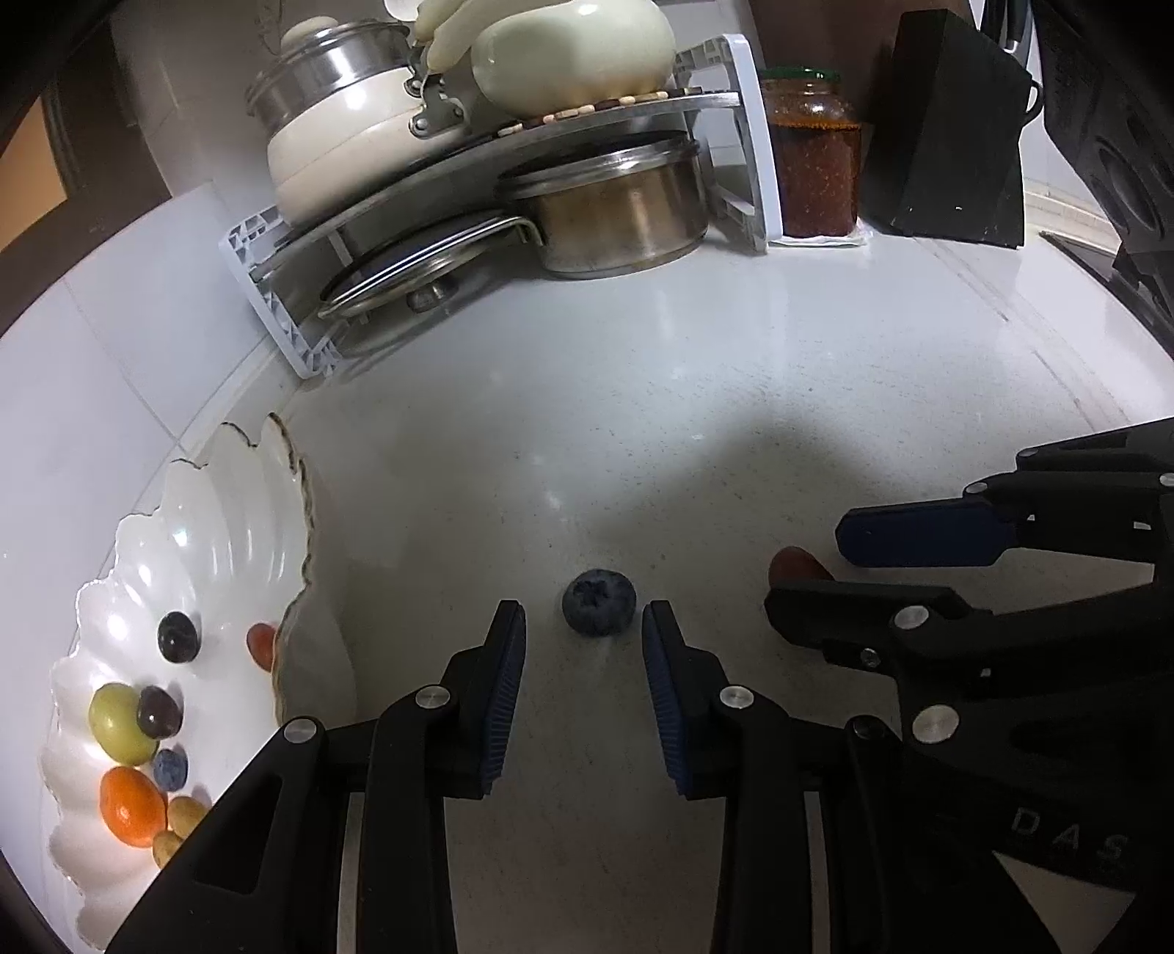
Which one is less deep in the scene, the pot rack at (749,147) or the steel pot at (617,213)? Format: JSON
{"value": "pot rack"}

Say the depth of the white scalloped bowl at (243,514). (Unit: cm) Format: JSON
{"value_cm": 18.6}

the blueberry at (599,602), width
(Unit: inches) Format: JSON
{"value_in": 0.9}

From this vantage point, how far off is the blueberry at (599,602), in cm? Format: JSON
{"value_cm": 13.2}

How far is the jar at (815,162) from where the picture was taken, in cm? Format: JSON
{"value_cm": 22.7}

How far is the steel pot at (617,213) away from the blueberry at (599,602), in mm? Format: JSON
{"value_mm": 267}

